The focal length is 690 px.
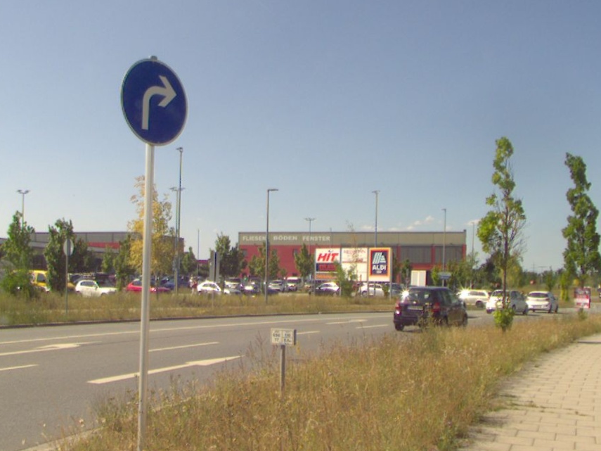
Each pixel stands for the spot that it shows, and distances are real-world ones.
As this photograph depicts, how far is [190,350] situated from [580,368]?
7.74 metres

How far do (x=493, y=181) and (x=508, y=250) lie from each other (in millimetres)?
1955

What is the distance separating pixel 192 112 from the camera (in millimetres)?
5084

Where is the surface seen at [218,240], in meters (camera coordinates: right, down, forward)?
(-6.38, 1.07, 52.69)

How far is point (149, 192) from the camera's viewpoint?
3834 cm

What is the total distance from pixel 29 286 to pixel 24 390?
2174 centimetres

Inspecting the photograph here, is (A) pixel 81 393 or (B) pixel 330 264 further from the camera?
(B) pixel 330 264

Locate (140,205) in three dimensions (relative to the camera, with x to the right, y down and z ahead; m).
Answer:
(-9.13, -1.09, 38.42)

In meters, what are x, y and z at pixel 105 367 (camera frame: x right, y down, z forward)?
(-3.36, 2.33, 11.40)

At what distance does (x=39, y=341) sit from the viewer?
1517 cm

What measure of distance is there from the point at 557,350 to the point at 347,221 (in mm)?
38989

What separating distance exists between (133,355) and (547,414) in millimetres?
7849

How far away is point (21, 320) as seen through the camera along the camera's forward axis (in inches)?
803

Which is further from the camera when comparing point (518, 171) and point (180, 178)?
point (180, 178)

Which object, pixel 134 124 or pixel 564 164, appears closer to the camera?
pixel 134 124

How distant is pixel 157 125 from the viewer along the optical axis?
16.2 feet

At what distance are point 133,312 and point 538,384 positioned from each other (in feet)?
66.4

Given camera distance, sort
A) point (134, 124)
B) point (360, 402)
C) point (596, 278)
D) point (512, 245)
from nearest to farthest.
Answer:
point (134, 124)
point (360, 402)
point (512, 245)
point (596, 278)

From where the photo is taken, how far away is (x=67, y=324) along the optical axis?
21.7 m

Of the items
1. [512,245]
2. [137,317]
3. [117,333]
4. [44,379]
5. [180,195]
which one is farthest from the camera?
[180,195]

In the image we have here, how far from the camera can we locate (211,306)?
112 ft

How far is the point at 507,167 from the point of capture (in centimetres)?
2095

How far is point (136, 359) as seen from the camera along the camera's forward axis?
12.7 m
